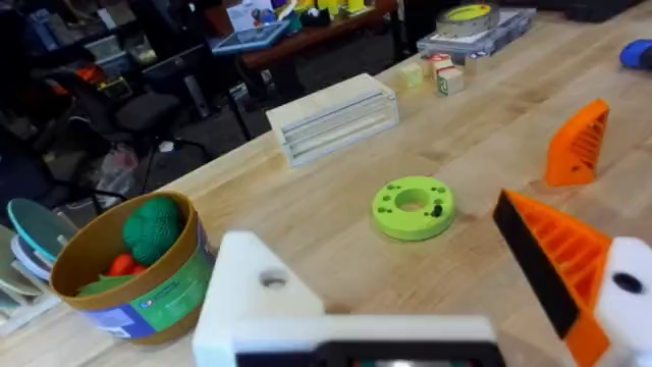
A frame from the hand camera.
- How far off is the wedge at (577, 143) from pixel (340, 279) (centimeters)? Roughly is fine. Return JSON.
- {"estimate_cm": 26}
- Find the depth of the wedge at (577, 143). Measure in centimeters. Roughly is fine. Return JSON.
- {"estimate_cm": 36}
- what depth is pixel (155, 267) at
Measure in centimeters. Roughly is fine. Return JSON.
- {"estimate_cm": 31}
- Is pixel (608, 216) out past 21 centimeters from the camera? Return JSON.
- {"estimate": true}
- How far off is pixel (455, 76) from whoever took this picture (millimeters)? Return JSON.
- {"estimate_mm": 586}
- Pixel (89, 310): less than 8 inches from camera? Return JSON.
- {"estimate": false}
